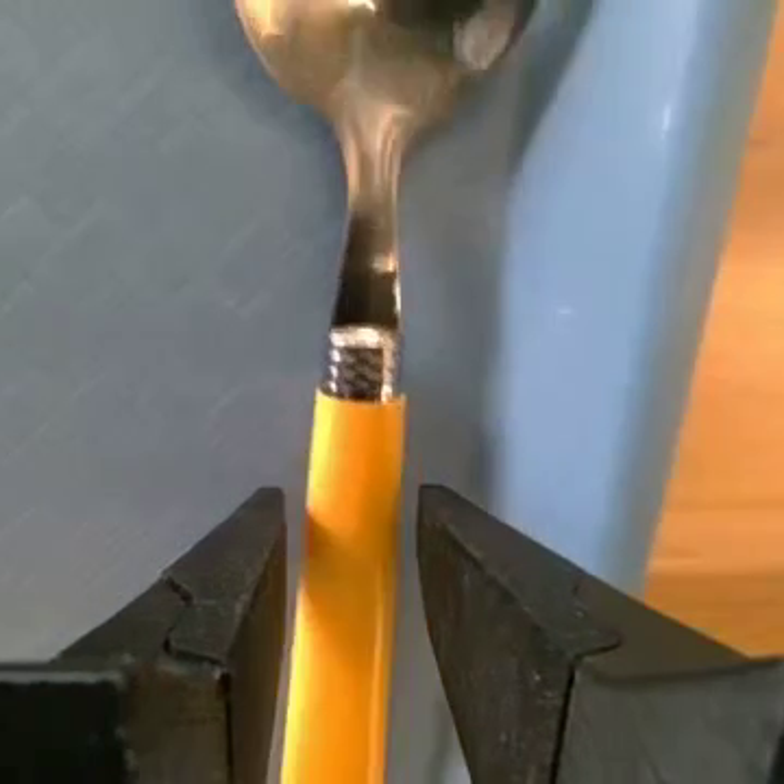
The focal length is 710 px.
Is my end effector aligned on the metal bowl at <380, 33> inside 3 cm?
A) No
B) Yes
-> A) No
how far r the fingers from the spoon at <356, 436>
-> 1.6 cm.
